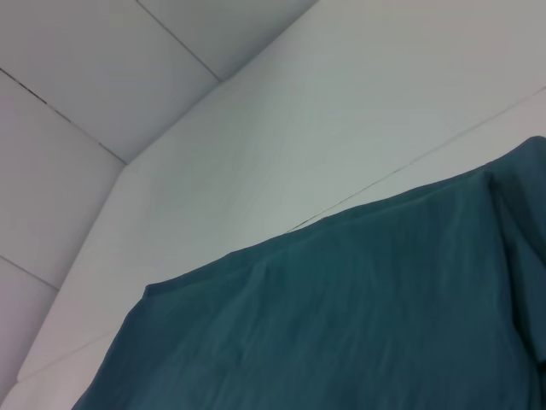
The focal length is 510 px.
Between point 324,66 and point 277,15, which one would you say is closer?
point 324,66

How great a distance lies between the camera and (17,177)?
112.4 cm

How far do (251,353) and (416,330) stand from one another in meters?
0.18

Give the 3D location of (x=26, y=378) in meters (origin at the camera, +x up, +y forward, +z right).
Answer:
(-0.292, 0.889, -0.429)

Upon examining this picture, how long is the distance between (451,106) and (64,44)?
0.92m

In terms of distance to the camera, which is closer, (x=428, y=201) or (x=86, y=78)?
(x=428, y=201)

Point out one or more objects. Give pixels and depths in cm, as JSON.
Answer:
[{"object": "blue shirt", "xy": [342, 325], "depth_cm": 39.3}, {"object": "white wall", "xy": [102, 77], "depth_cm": 114.9}]

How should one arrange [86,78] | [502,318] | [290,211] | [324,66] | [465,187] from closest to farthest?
[502,318] < [465,187] < [290,211] < [324,66] < [86,78]

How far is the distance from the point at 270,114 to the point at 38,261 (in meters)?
0.63

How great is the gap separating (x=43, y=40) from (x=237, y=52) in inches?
16.60

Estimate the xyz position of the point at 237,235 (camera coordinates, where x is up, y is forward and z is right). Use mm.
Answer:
(-34, 623, -49)

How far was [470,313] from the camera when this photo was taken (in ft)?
1.02

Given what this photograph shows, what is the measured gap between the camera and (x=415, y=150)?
46.5 cm

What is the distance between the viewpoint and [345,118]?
1.966 feet

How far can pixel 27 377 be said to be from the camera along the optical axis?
2.901 feet

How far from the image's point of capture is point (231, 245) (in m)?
0.62

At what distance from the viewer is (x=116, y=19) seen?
104.5cm

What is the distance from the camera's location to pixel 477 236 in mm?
338
